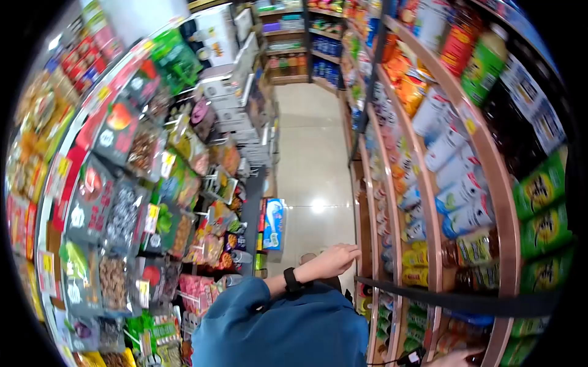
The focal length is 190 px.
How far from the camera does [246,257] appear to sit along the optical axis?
41.59 inches

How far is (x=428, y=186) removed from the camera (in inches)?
16.06

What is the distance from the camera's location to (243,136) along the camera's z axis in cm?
100.3

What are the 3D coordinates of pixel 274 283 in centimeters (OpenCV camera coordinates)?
(-4.0, 20.5, 36.5)

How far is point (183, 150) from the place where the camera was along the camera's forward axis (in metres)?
0.524

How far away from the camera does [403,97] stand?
0.486m

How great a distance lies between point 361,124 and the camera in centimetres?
103.4

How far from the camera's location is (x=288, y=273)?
0.378 metres

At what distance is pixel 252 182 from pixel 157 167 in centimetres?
90.8

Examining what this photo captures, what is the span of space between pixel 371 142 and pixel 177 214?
97.7cm

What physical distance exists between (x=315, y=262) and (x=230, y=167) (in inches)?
30.07

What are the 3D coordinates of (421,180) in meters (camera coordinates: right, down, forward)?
(0.357, -0.020, 0.435)

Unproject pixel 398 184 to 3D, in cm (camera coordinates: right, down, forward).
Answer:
(41.0, -1.0, 65.7)

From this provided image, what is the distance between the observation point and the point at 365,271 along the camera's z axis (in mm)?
1022

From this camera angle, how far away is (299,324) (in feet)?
0.707
